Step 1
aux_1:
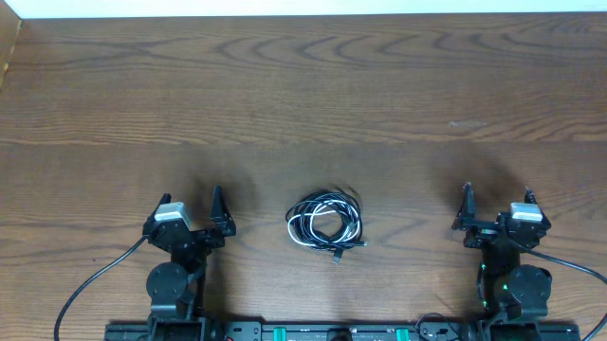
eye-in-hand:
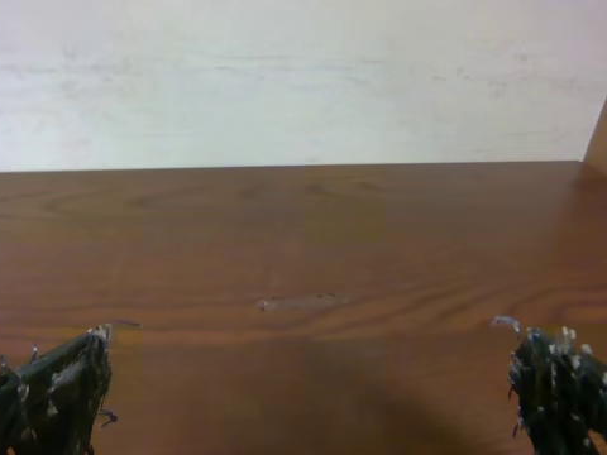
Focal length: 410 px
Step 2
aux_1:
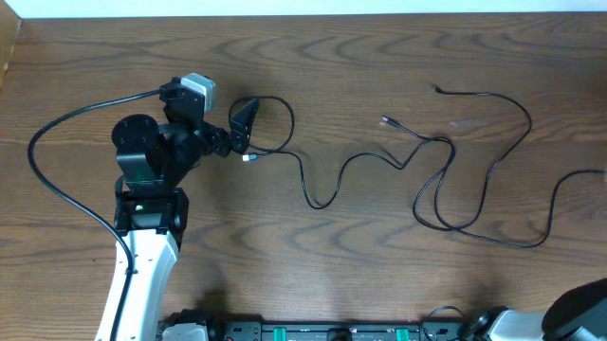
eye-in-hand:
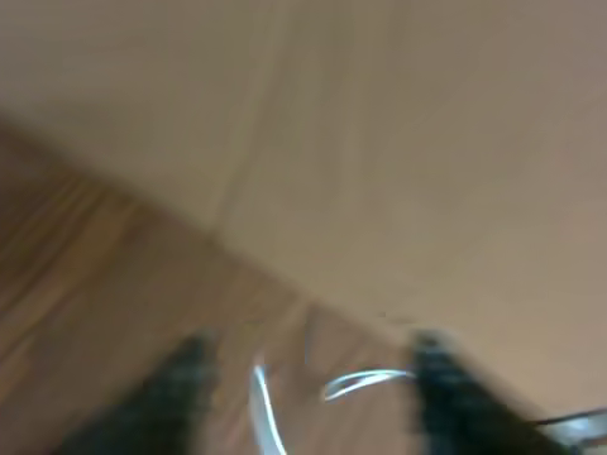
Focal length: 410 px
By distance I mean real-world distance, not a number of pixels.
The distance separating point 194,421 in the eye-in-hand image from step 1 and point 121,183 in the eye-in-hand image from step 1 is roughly 39.5 cm.
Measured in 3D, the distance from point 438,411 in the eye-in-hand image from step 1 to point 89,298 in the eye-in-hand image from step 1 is 30.2 cm.
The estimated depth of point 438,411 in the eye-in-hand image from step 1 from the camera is 27.8 cm.
